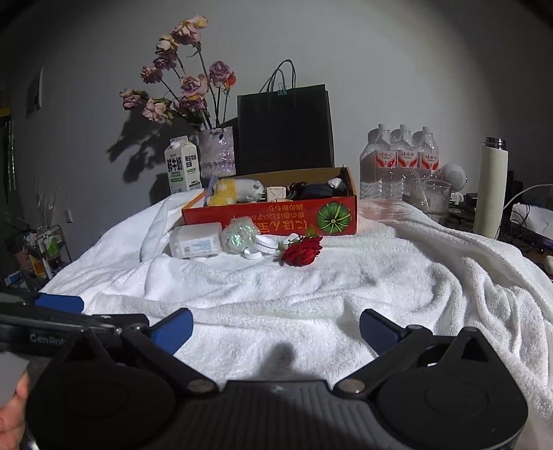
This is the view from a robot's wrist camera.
estimated 3D distance, the red cardboard box seen at column 273, row 216 to the point at column 341, row 265 - 15.4 centimetres
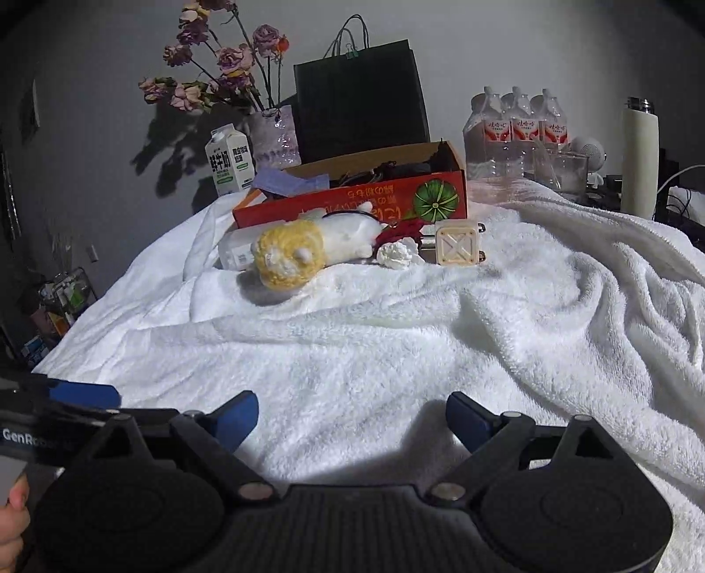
estimated 3D distance, the milk carton seen at column 229, row 160 to the point at column 215, row 291 - 44.2 centimetres
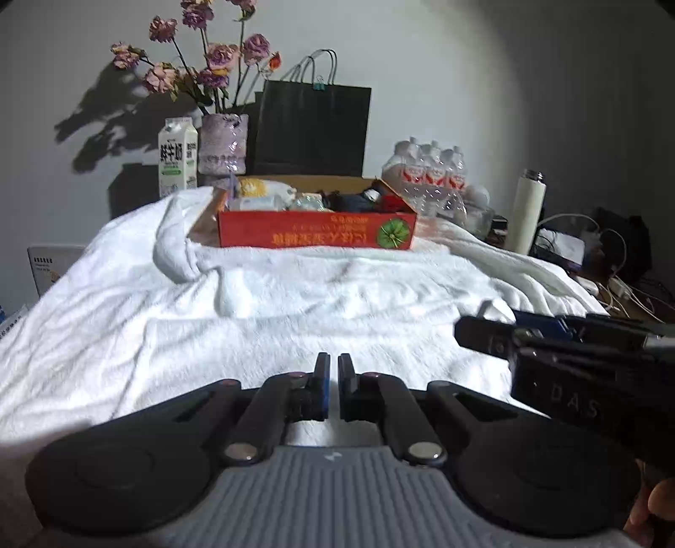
estimated 3D distance, the point at column 320, row 256 to the white blanket seen at column 295, row 304 - 14.7 centimetres
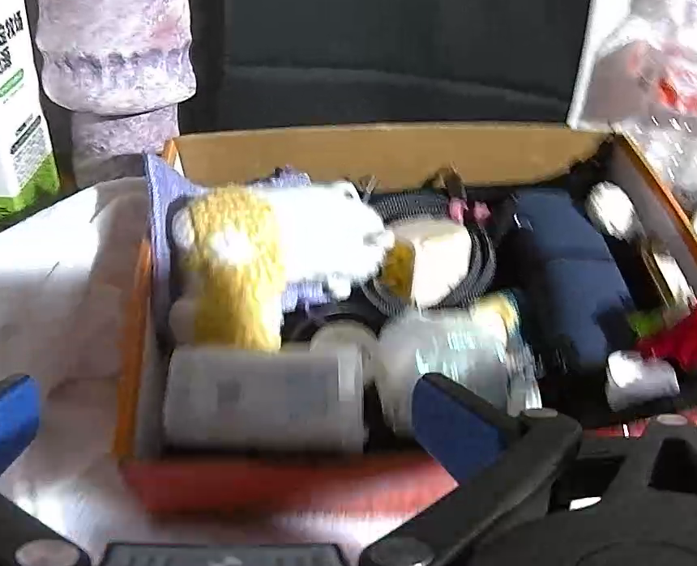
estimated 3D distance, the point at column 403, row 505 to the point at column 483, row 187 - 23.0 centimetres
